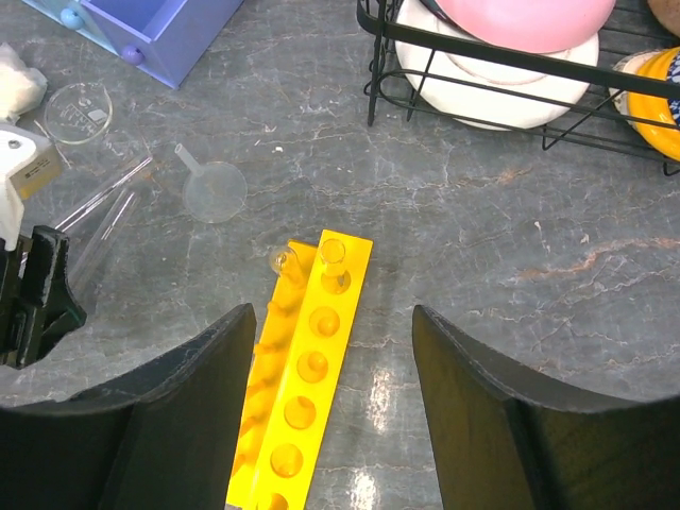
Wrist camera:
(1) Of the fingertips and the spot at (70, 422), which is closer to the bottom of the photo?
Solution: The spot at (70, 422) is nearer the bottom of the photo than the fingertips.
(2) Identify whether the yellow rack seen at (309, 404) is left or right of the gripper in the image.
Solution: Should be left.
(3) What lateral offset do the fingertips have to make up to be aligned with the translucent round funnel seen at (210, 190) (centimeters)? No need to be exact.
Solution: It's 12 cm left.
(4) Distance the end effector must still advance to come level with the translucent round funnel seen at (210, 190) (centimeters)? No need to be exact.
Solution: 24 cm along the approach axis.
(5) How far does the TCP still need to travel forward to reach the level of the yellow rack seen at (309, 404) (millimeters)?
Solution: Still 27 mm.
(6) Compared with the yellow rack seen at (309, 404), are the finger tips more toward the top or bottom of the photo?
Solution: The finger tips are nearer the top of the photo than the yellow rack seen at (309, 404).
